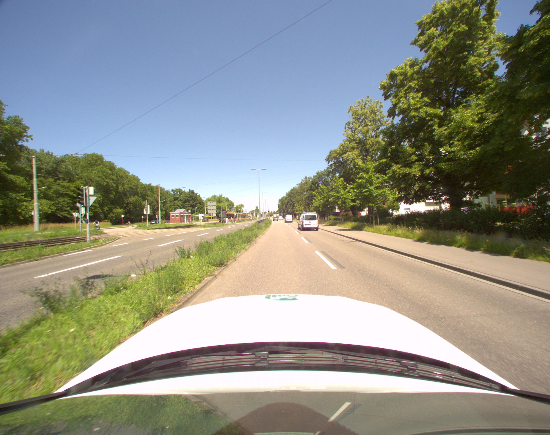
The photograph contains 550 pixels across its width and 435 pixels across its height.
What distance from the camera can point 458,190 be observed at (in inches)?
685

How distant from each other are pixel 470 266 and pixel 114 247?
54.1ft

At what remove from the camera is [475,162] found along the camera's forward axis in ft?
42.1

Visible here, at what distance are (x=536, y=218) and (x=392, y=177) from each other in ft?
29.6

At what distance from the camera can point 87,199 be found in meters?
57.3

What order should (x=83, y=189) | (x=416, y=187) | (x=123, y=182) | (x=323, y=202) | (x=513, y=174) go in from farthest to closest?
(x=123, y=182)
(x=83, y=189)
(x=323, y=202)
(x=416, y=187)
(x=513, y=174)

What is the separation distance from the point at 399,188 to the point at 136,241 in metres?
21.1

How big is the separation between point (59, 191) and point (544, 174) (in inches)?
3071

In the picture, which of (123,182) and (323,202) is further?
(123,182)

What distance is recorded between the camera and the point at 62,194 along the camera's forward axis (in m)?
51.2

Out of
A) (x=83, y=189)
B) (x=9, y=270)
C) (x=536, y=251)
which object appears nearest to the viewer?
(x=536, y=251)

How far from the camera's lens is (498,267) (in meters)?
5.30

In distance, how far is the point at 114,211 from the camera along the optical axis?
64124 millimetres

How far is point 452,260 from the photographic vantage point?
6.19 metres

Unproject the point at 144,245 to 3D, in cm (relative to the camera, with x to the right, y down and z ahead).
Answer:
(-820, 173, 1254)

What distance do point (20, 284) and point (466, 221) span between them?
19.4 meters

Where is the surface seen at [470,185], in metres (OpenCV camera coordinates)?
(15.40, -2.42, 16.52)

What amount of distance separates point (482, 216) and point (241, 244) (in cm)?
1327

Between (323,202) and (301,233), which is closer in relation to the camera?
(301,233)

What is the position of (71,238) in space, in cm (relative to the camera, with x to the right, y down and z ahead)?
(-1925, 202, 1910)

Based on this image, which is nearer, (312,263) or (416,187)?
(312,263)

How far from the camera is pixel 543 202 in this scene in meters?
8.79

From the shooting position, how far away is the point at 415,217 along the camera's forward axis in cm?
1730
